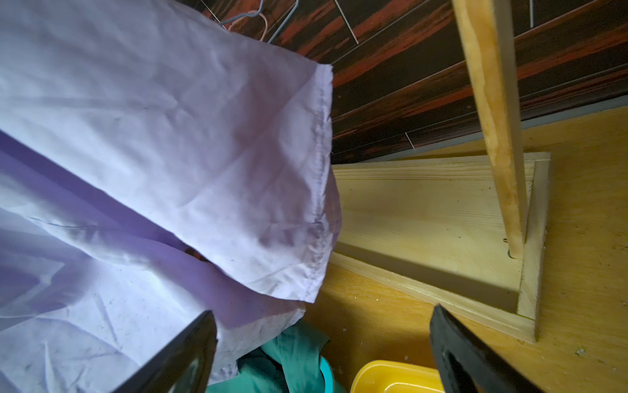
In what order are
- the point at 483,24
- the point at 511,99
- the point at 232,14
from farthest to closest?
the point at 232,14
the point at 511,99
the point at 483,24

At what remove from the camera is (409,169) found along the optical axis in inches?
18.35

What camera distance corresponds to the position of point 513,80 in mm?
158

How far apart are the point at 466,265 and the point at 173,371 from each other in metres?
0.389

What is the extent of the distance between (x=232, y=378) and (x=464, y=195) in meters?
0.458

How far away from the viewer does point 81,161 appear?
0.096 metres

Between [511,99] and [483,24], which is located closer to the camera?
[483,24]

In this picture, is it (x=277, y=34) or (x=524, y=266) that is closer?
(x=524, y=266)

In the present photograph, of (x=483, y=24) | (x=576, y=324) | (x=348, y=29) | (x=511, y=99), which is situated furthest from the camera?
(x=348, y=29)

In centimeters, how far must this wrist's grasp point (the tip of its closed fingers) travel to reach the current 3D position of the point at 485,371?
5.7

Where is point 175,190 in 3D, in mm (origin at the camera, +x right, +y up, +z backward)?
(-68, 2, -103)

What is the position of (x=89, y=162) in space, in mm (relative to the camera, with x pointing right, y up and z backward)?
(-100, 13, -96)

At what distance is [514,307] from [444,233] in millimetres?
129

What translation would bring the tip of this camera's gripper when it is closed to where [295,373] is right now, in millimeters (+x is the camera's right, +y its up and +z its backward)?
(-33, -183, -212)

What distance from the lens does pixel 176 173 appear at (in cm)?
10.1

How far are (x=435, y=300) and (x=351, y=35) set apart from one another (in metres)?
0.428

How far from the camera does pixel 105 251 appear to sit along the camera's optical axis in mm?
176

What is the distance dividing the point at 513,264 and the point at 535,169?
129 mm

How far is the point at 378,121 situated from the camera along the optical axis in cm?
52.9

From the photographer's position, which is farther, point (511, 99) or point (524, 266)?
point (524, 266)

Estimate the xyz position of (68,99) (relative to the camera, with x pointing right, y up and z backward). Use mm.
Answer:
(-101, 36, -88)

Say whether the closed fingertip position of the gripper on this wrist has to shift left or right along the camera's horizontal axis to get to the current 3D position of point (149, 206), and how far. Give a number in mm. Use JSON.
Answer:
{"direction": "left", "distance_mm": 81}

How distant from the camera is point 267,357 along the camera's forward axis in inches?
13.40

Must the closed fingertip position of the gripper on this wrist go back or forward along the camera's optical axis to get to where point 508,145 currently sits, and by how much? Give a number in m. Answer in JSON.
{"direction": "forward", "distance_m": 0.076}

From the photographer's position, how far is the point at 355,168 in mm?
566

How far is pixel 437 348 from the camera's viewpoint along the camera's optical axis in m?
0.091

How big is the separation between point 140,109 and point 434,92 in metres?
0.477
